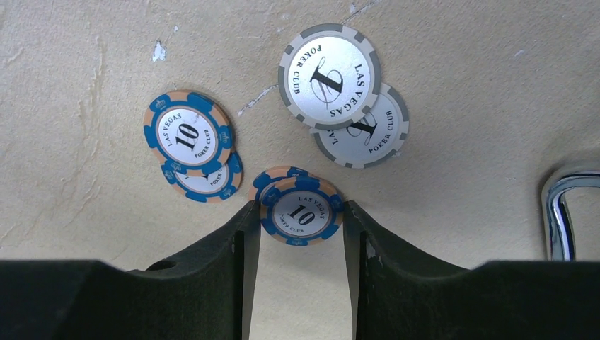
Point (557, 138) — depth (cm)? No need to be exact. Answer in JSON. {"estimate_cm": 13}
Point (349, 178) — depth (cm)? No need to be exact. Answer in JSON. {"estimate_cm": 15}
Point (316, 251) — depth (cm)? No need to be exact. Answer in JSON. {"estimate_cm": 17}
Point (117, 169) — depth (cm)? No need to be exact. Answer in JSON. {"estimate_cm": 15}
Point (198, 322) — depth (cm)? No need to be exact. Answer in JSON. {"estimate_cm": 6}
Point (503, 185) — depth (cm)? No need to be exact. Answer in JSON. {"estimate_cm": 14}
